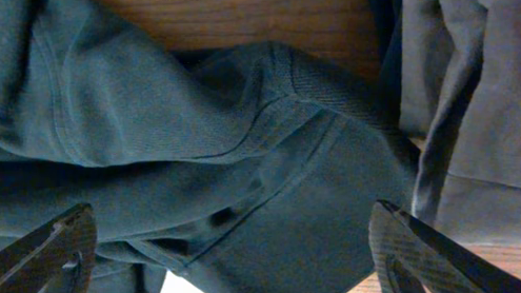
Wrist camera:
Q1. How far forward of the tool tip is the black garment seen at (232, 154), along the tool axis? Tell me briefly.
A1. Roughly 7.7cm.

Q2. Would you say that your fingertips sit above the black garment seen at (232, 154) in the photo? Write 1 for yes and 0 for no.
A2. 0.

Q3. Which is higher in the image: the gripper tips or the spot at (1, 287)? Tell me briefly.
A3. The gripper tips are higher in the image.

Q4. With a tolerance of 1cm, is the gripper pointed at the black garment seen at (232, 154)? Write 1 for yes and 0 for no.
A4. 0

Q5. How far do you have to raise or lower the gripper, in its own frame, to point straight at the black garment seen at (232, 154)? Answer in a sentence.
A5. The gripper should go 2.5cm down.

